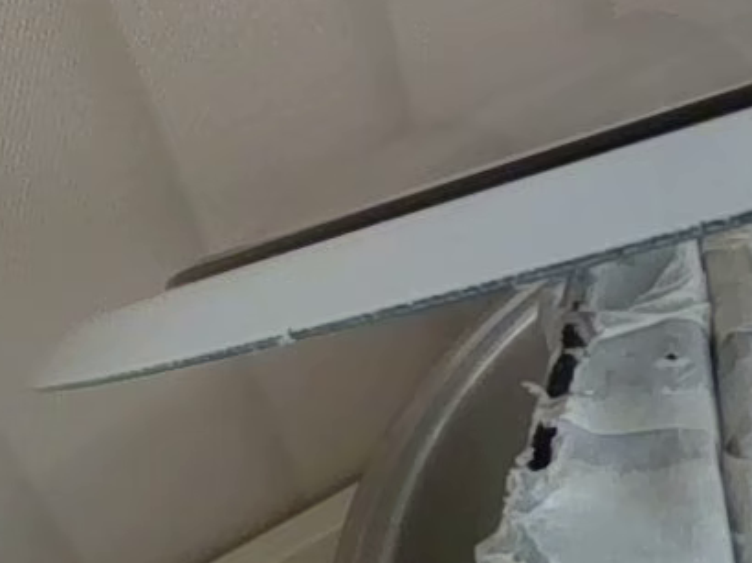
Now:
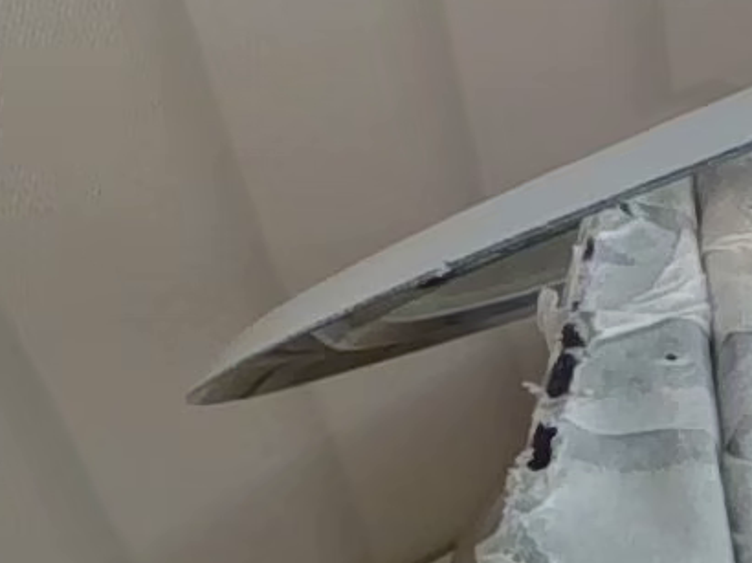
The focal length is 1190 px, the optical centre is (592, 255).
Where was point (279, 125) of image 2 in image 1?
[170, 4]
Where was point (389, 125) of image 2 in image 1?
[295, 6]
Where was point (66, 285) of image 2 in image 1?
out of view
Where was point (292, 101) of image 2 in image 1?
out of view
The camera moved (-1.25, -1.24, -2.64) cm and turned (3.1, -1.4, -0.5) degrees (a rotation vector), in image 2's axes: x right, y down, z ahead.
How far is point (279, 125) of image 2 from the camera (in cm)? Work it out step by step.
In image 1: (170, 4)
Lens distortion: small
Without the rotation = (170, 4) rotated by (-3.1, 1.4, 0.5) degrees = (208, 69)
Disparity in x = 208 − 279 = -71 px
Pixels from centre = 208 − 592 = -384 px
Depth = (focal length × move right − pixels from centre × move ahead) ÷ disparity = (1190 × (-1.25) − (-384) × (-2.64)) ÷ (-71) = (-1487.5 − 1013.76) ÷ (-71) = -2501.26 ÷ (-71) = 35.2 cm
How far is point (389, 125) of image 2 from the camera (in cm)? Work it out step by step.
In image 1: (295, 6)
Lens distortion: small
Without the rotation = (295, 6) rotated by (-3.1, 1.4, 0.5) degrees = (330, 71)
Disparity in x = 330 − 389 = -59 px
Pixels from centre = 330 − 592 = -262 px
Depth = (focal length × move right − pixels from centre × move ahead) ÷ disparity = (1190 × (-1.25) − (-262) × (-2.64)) ÷ (-59) = (-1487.5 − 691.68) ÷ (-59) = -2179.18 ÷ (-59) = 36.9 cm
